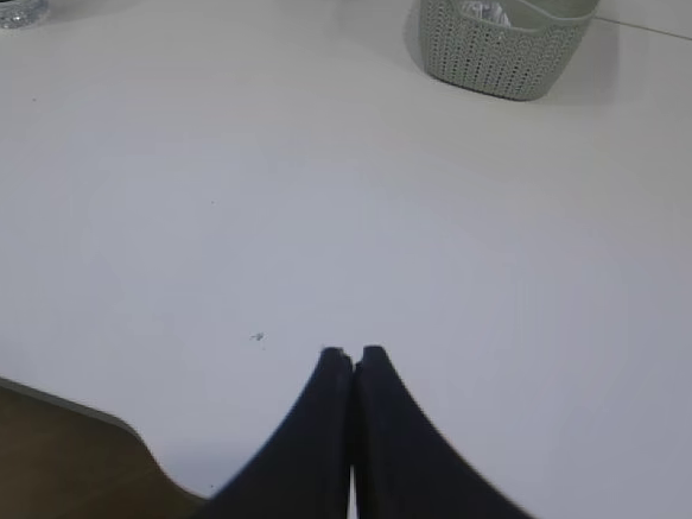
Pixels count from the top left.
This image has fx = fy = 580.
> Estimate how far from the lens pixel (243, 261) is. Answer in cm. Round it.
41 cm
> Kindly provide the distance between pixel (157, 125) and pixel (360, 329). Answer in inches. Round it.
10 in
